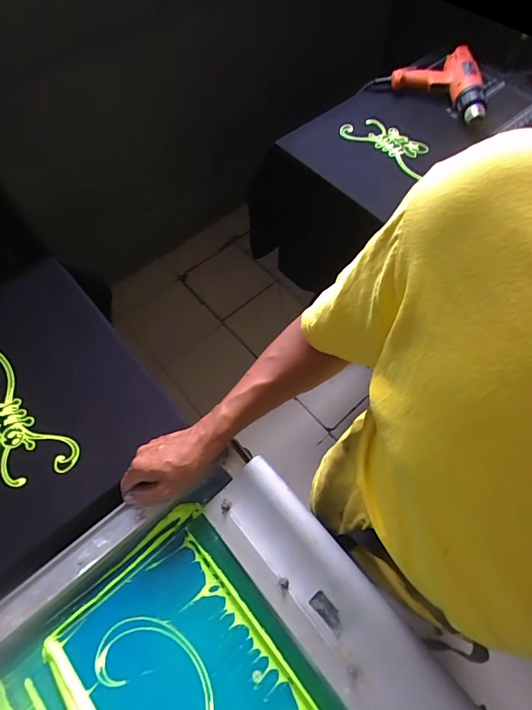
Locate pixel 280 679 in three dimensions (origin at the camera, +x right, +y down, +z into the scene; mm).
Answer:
(15, 347, 439)

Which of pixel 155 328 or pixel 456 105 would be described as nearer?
pixel 456 105

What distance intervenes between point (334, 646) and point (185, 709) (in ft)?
0.550

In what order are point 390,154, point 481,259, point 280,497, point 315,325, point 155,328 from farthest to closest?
point 155,328 > point 390,154 > point 280,497 > point 315,325 > point 481,259

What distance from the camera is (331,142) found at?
34.17 inches

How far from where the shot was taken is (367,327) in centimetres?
35.1

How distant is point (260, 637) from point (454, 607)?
8.58 inches

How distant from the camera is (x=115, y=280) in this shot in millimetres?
1400

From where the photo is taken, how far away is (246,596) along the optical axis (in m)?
0.463

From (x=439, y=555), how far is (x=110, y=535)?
358 millimetres

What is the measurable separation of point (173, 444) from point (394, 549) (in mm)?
262

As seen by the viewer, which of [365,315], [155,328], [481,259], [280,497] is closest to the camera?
[481,259]

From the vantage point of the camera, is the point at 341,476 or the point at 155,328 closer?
the point at 341,476

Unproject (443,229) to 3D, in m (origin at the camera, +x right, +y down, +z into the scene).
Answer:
(0.106, -0.075, 0.245)

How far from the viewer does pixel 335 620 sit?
16.98 inches

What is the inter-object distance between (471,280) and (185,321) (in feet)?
4.389

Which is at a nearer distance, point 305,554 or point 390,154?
point 305,554

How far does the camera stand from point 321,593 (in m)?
0.441

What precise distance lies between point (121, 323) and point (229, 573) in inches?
41.77

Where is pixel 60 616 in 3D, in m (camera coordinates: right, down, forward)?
(-0.230, 0.293, 0.462)

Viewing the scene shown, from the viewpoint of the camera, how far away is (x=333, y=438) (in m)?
1.364

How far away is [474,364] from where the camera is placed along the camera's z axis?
238mm

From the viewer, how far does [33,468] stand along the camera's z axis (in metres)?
0.544
